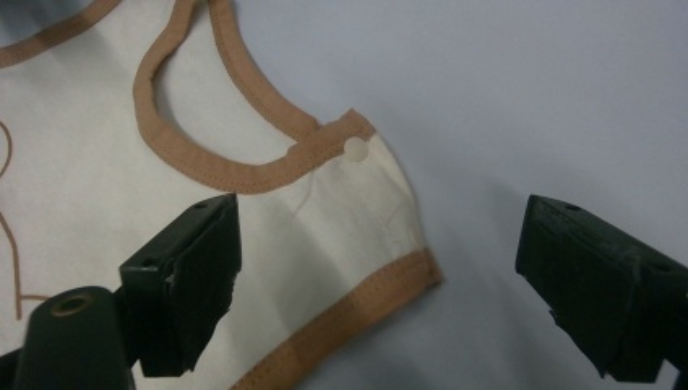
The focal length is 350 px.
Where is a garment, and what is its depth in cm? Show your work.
Position in the image: (339, 264)
Edge pixels: (25, 293), (356, 113)
Span in pixels = √((356 − 25)² + (293 − 113)²) = 377 px
Real span ≈ 13.1 cm
Depth = focal length × real span ÷ span in pixels = 350 × 13.1 ÷ 377 = 12.2 cm
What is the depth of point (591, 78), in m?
0.138
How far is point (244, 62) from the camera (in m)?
0.155
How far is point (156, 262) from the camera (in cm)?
6.1
